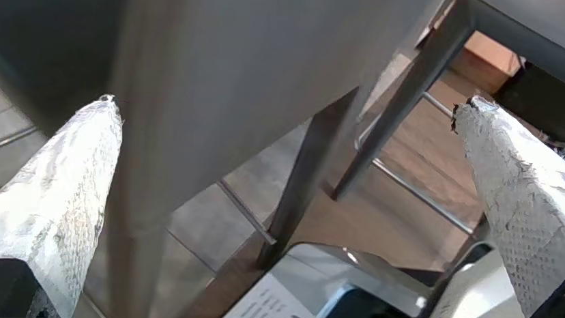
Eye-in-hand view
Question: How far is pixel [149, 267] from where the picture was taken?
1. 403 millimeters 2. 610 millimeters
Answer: 1

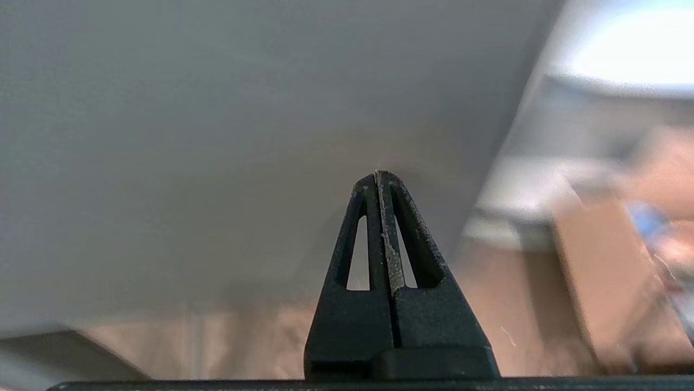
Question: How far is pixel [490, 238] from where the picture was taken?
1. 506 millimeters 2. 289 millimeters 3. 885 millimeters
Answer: 3

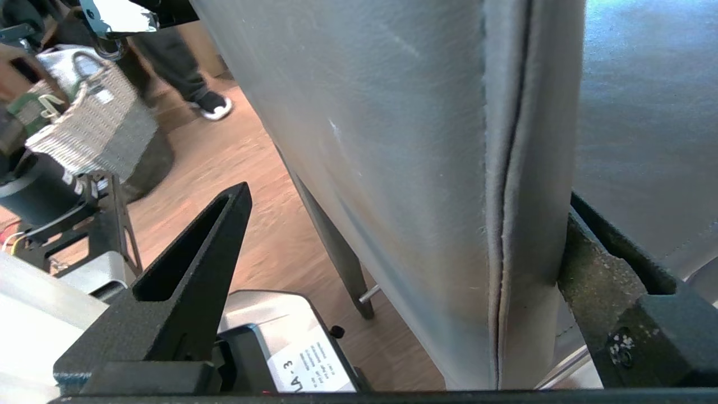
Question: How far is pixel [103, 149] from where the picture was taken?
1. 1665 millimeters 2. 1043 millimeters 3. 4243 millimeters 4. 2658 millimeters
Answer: 2

